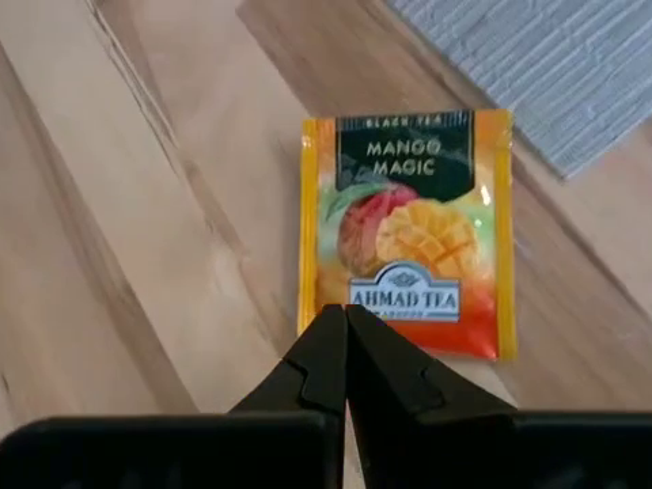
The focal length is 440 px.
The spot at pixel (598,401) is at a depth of 127 millimeters.
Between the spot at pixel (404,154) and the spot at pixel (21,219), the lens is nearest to the spot at pixel (404,154).
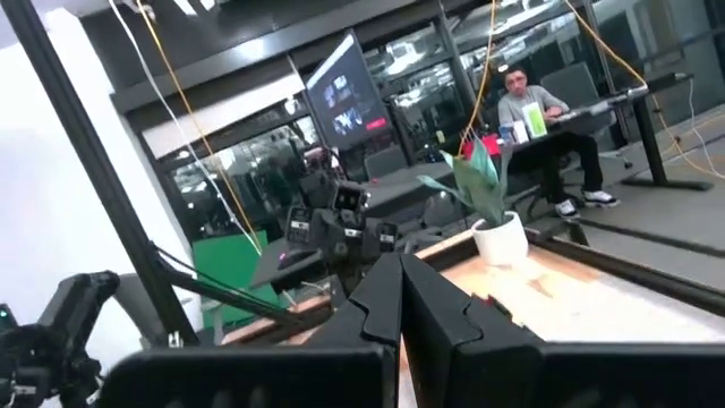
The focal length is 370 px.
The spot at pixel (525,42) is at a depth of 3723 millimeters.
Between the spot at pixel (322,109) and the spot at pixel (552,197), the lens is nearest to the spot at pixel (322,109).
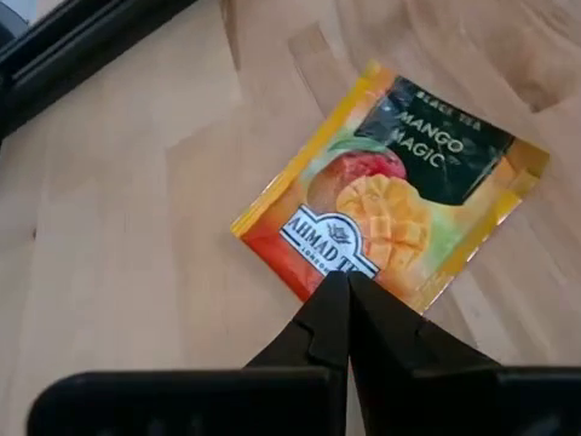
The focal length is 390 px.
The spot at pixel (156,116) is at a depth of 185 millimeters.
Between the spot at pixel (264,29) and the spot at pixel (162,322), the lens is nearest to the spot at pixel (162,322).
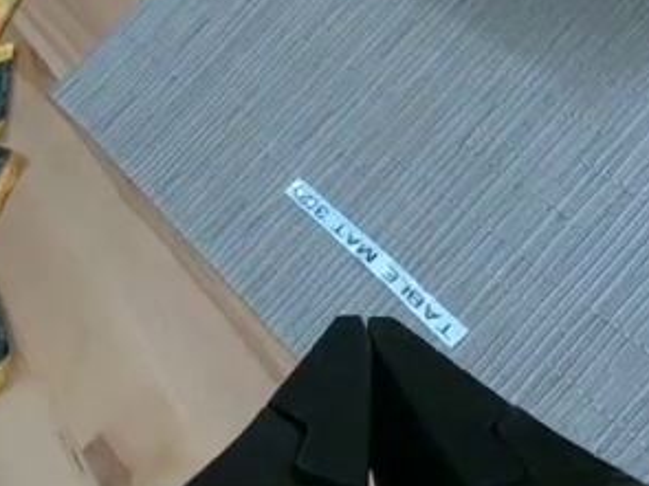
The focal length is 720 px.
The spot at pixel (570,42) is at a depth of 287 millimeters.
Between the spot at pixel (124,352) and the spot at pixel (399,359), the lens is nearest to the spot at pixel (399,359).
